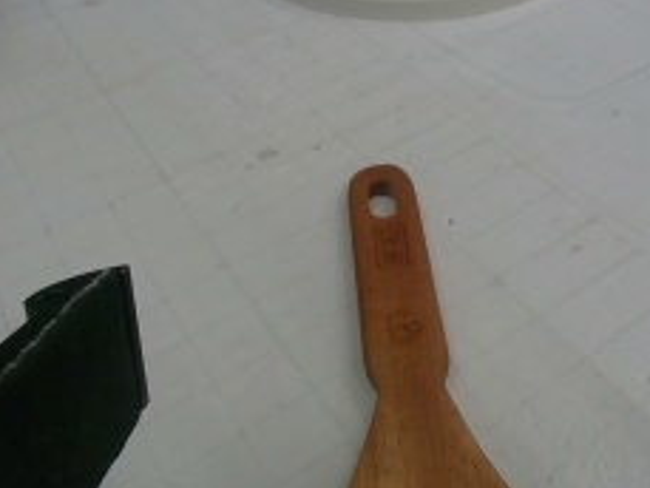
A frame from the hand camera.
range the surface at (404,100) to the surface at (288,313) ... 0.125 metres
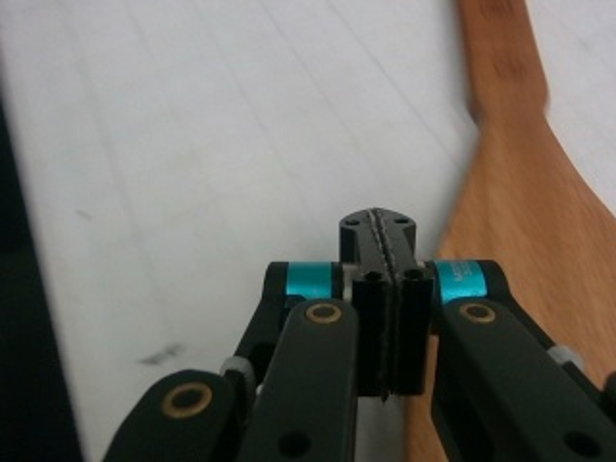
range the surface at (316,27) to the surface at (70,291) ... 0.123 metres
